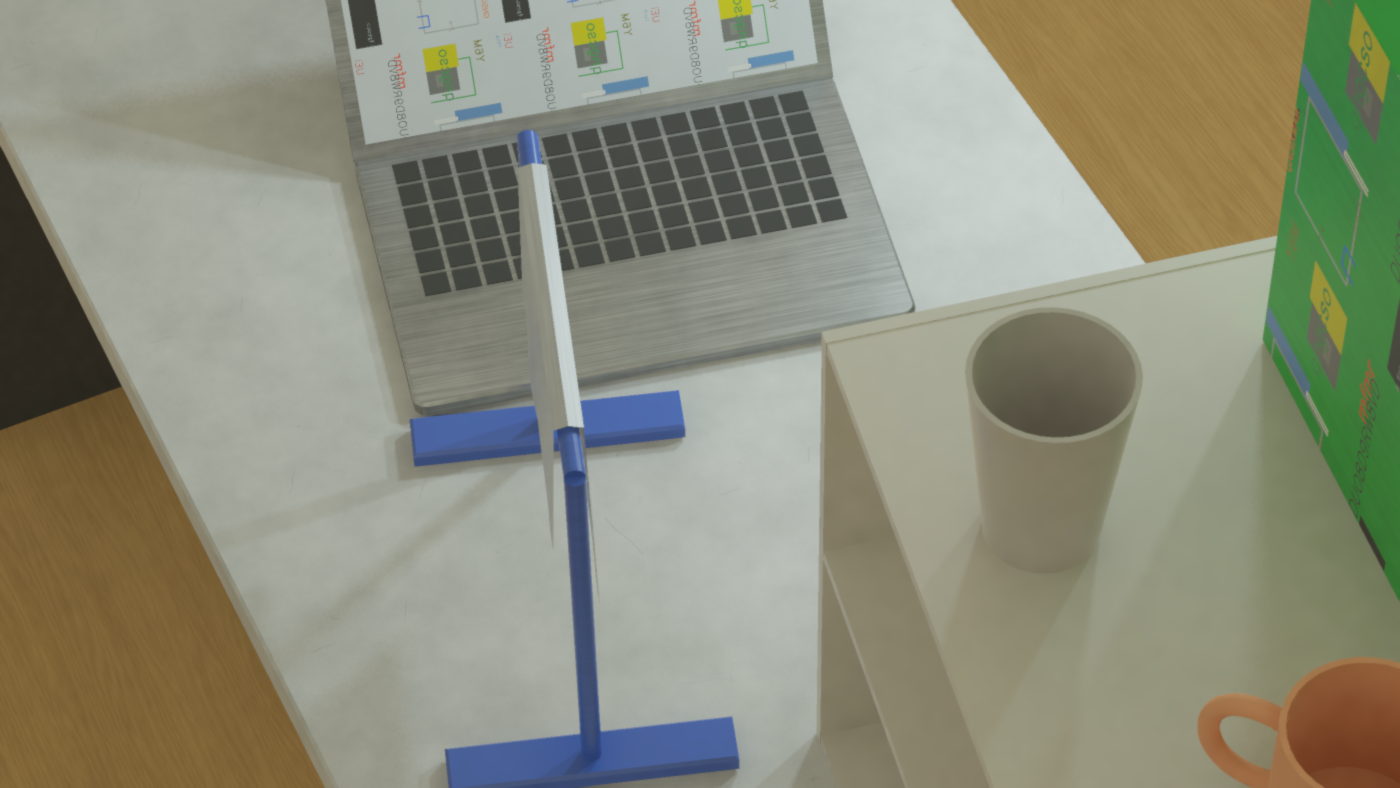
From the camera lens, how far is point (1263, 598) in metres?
1.860

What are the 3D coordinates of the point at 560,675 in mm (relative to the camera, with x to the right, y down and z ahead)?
(-78, 158, 2257)

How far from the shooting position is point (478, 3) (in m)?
2.486

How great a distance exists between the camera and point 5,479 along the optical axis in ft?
10.674

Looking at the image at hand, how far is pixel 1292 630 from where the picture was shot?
6.064 feet

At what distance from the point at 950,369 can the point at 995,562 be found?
119 millimetres

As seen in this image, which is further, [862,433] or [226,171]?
[226,171]

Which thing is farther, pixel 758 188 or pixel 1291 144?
pixel 758 188

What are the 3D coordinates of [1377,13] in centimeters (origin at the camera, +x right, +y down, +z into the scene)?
(29.1, -16.3, 172.5)

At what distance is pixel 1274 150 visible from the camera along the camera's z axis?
346.7 cm

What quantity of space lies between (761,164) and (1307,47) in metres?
0.728

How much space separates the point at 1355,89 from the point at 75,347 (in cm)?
170.0

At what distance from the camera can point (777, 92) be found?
2530 mm

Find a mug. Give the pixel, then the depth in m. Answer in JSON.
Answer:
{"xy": [1319, 729], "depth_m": 1.767}

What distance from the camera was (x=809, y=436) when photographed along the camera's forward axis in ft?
7.762

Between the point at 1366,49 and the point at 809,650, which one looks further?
the point at 809,650

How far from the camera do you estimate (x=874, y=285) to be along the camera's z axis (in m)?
2.425

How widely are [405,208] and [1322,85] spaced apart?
2.680ft
